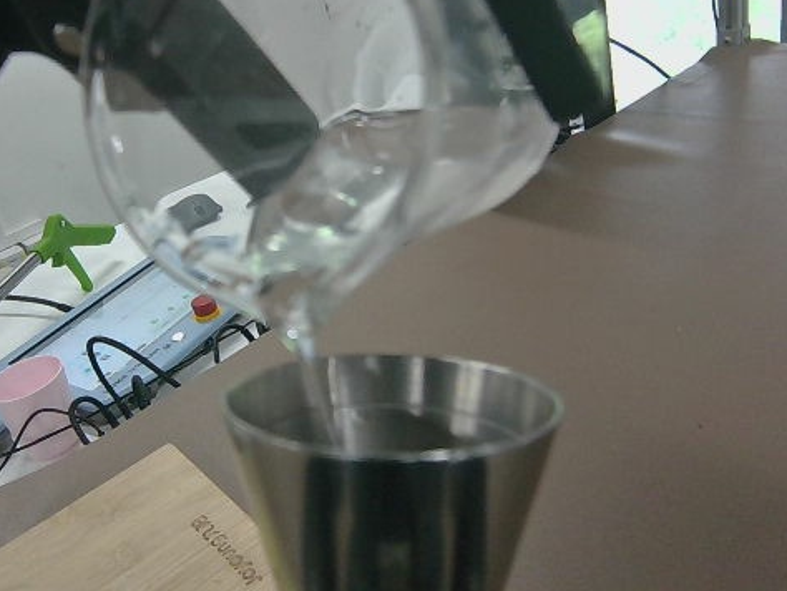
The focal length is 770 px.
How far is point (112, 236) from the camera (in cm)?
116.2
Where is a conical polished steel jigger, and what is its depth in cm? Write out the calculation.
Pixel: (389, 518)
Opposite edges: (251, 500), (530, 500)
Size in pixels = 530 - 251 = 279 px
Physical size ≈ 3.7 cm
Distance = focal length · physical size / size in pixels = 770 · 3.7 / 279 = 10.2 cm
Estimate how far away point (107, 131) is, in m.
0.14
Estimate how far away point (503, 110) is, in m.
0.15
